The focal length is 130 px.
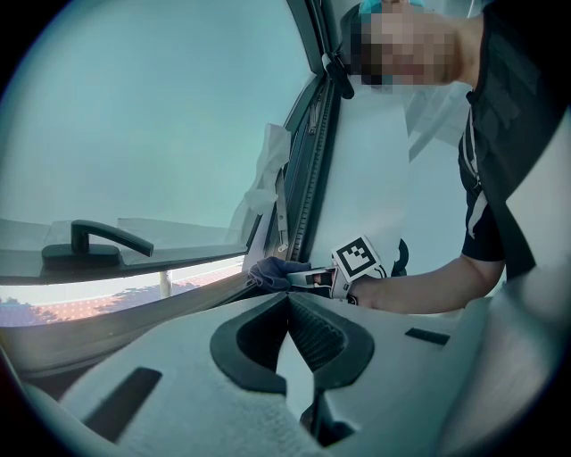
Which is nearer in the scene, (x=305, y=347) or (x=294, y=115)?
(x=305, y=347)

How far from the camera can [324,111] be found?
0.38 meters

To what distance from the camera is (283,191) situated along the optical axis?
1.343ft

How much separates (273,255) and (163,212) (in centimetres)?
32.2

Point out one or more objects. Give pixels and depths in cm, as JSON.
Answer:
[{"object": "cloth", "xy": [273, 271], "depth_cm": 28.7}]

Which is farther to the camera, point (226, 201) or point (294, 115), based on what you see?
point (294, 115)

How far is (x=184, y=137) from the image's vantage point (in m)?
0.17

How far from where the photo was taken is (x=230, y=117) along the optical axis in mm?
230

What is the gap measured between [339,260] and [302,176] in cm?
27.9

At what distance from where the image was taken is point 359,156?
1.245 ft

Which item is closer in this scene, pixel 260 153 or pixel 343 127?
pixel 260 153

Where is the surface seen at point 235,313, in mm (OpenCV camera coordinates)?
(-30, 53, 72)

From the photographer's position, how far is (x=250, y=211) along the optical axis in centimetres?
41.3

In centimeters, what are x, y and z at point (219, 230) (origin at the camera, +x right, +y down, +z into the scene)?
(-17.5, 0.8, 34.7)

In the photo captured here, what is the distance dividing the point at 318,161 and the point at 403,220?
0.31 m

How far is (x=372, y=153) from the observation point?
0.36m

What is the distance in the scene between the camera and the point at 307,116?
39.4 cm

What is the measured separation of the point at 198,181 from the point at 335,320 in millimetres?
305
